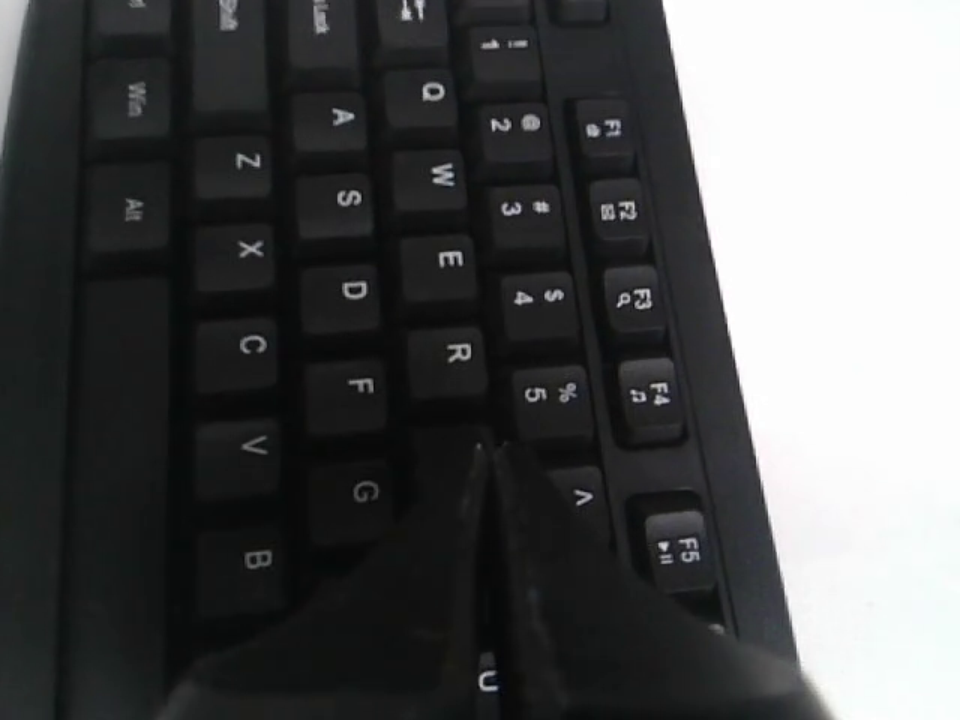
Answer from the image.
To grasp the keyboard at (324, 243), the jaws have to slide left.
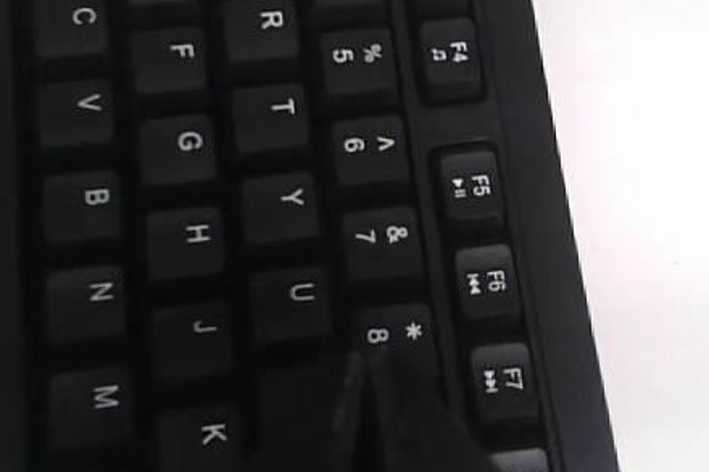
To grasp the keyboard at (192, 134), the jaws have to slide left.
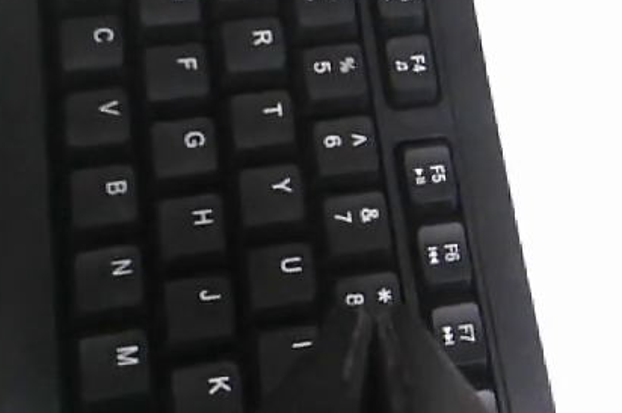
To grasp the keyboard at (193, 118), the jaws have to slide left.
